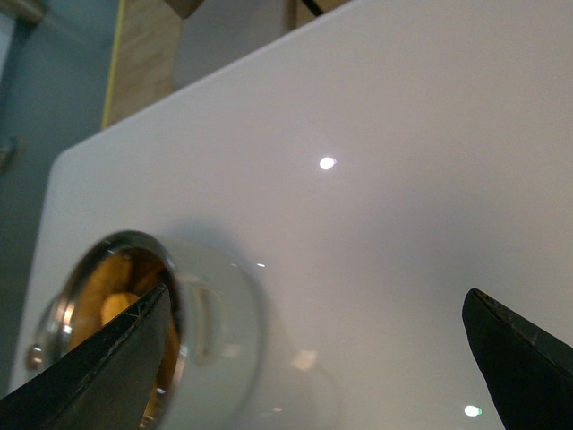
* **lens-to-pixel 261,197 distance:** 0.52 meters.
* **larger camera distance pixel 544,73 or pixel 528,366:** Pixel 544,73.
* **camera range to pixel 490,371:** 0.09 meters.
